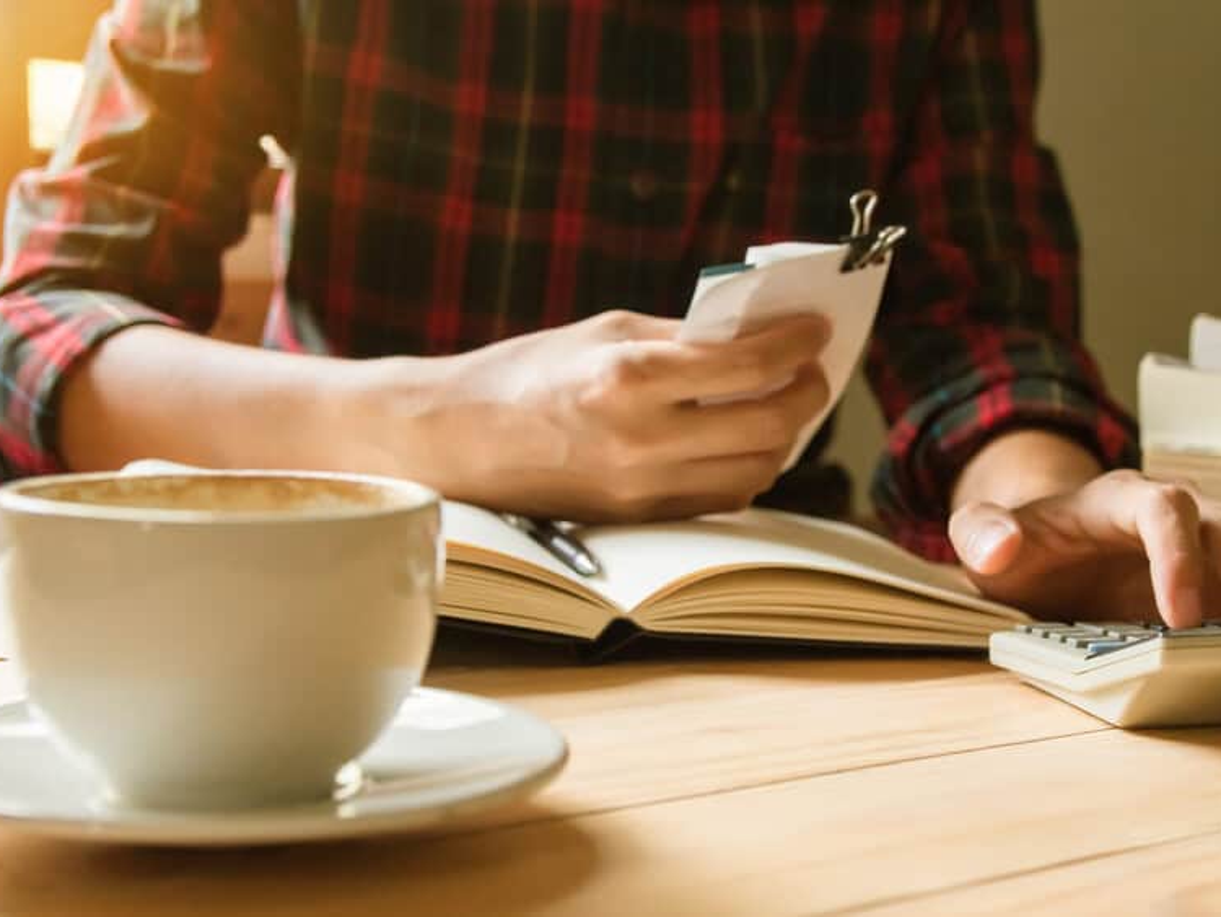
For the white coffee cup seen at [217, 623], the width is 8.9 centimeters.
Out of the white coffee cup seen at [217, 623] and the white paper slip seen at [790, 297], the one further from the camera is the white paper slip.
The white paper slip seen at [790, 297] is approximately 7.5 centimeters in width.
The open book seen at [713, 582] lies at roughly 94.3 centimeters from the camera.
